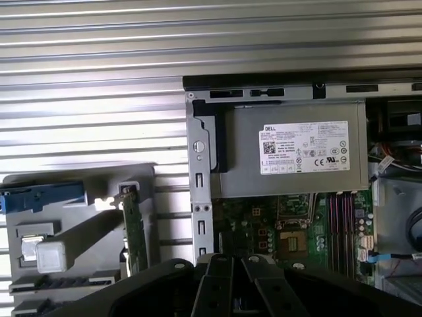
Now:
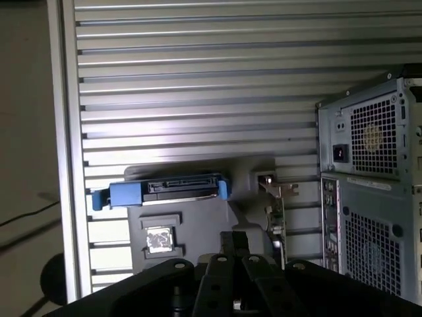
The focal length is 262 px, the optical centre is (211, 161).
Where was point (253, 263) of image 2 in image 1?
on the gripper
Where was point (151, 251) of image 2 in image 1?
[26, 259]
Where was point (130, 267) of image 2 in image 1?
[10, 275]
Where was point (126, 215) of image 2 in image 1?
[5, 223]
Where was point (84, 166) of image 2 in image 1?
out of view
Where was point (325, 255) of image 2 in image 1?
hidden
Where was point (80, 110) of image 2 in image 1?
out of view
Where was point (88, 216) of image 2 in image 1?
out of view
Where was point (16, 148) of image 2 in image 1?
out of view
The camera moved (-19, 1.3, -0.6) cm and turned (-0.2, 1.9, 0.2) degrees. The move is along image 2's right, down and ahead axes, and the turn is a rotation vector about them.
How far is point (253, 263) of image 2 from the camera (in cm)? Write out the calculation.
In image 1: it moves with the camera, so can't triangulate
Depth ≈ 11.5 cm
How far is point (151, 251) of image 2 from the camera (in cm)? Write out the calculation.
In image 1: (26, 259)
Lens distortion: small
With the camera's turn undone = (26, 259) rotated by (0.2, -1.9, -0.2) degrees = (13, 261)
Parallax in x = 13 − 151 = -138 px
Pixels from centre = 13 − 211 = -198 px
Depth = (focal length × move right − pixels from centre × move ahead) / parallax = (262 × (-19) − (-198) × (-0.6)) / (-138) = (-4978 − 118.8) / (-138) = -5096.8 / (-138) = 36.9 cm
